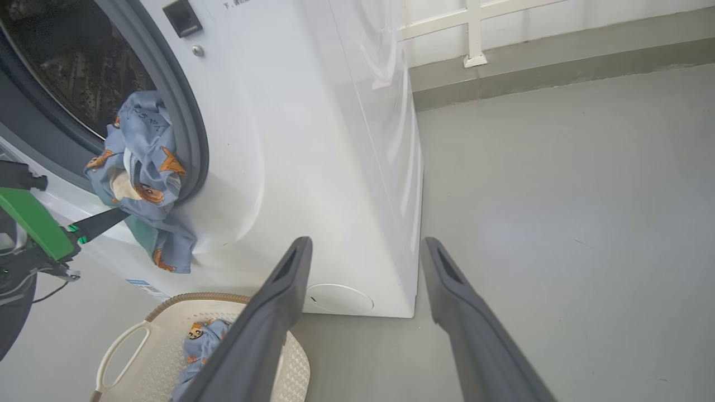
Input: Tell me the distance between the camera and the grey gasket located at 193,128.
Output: about 24.4cm
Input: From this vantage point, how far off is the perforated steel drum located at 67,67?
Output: about 37.1cm
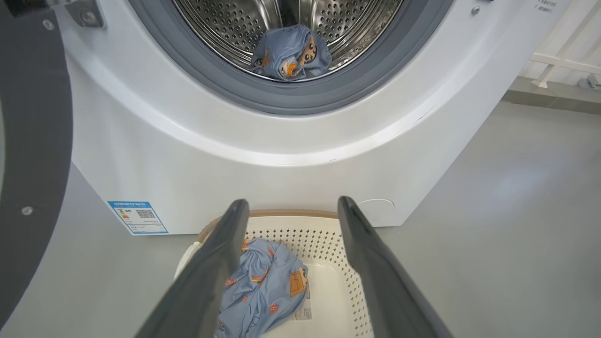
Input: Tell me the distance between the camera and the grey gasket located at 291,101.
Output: about 27.7cm
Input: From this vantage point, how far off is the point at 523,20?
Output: about 21.8cm
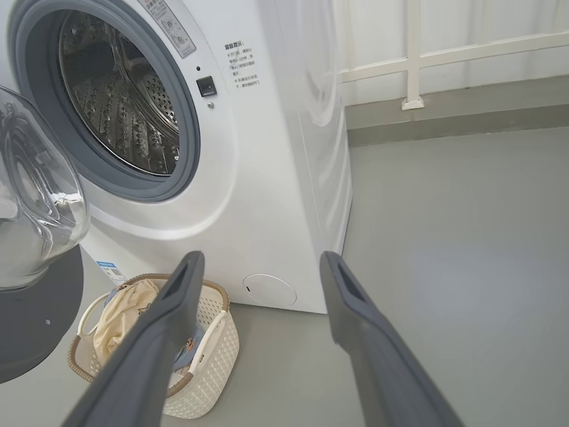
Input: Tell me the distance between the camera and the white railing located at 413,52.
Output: about 90.7cm
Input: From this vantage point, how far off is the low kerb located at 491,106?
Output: about 92.0cm
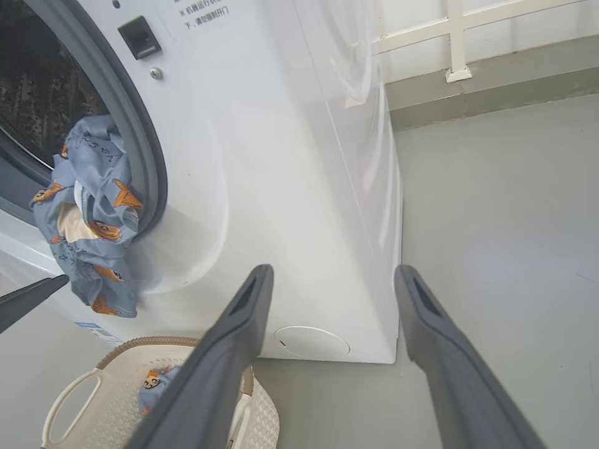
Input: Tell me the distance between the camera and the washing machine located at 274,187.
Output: about 22.7cm
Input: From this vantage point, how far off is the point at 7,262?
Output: about 43.9cm
